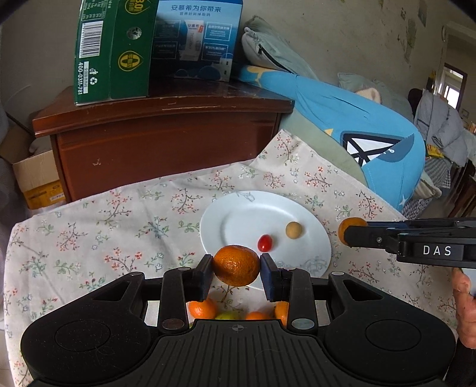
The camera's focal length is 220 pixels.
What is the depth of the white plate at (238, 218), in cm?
35.1
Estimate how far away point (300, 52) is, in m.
0.791
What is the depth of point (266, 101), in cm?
39.8
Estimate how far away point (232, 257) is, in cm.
13.8
